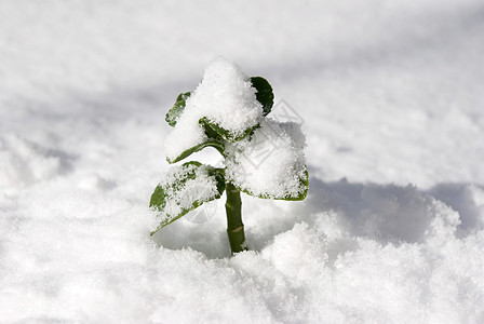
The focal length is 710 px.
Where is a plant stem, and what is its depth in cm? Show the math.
Pixel: (234, 219)
Opposite edges: (229, 183), (238, 251)
Span in the image = sqrt((238 - 229)^2 + (251 - 183)^2) = 69 px
Actual span ≈ 4.6 cm
Depth = focal length * actual span / span in the image = 710 * 4.6 / 69 = 47.3 cm
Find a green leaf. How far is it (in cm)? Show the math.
Pixel: (285, 197)
Opposite edges: (239, 190), (308, 187)
Span in the image = sqrt((308 - 239)^2 + (190 - 187)^2) = 69 px
Actual span ≈ 4.2 cm
Depth = focal length * actual span / span in the image = 710 * 4.2 / 69 = 43.2 cm
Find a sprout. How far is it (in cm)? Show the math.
Pixel: (239, 149)
Opposite edges: (232, 251), (250, 78)
Span in the image = sqrt((250 - 232)^2 + (251 - 78)^2) = 174 px
Actual span ≈ 10.8 cm
Depth = focal length * actual span / span in the image = 710 * 10.8 / 174 = 44.1 cm
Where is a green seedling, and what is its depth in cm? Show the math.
Pixel: (219, 180)
Opposite edges: (152, 232), (273, 96)
Span in the image = sqrt((273 - 152)^2 + (232 - 96)^2) = 182 px
Actual span ≈ 11.6 cm
Depth = focal length * actual span / span in the image = 710 * 11.6 / 182 = 45.3 cm
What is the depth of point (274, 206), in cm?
55.1
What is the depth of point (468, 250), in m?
0.50
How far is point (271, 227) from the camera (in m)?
0.54
